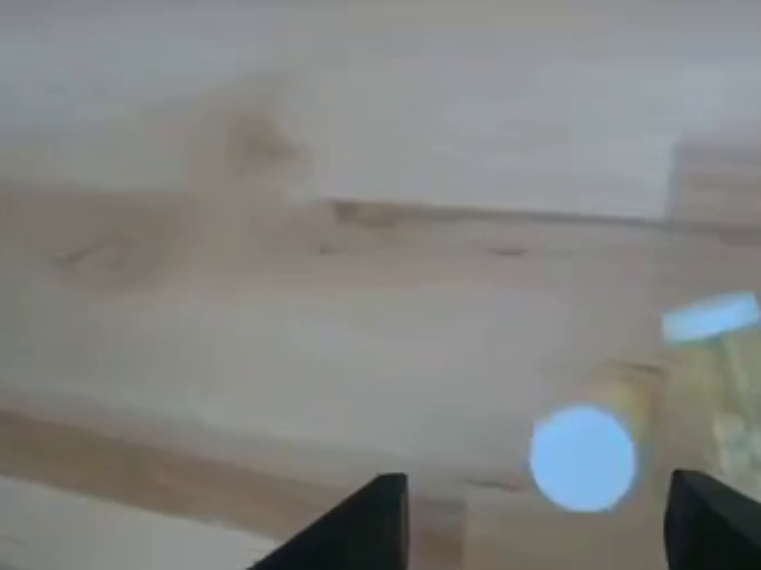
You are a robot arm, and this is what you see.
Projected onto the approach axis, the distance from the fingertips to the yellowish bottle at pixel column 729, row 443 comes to 4 inches.
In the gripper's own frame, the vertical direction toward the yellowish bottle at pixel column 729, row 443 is down.
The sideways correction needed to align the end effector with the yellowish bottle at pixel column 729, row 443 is 3 inches to the right.
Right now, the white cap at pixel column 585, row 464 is 3 inches from the gripper tips.
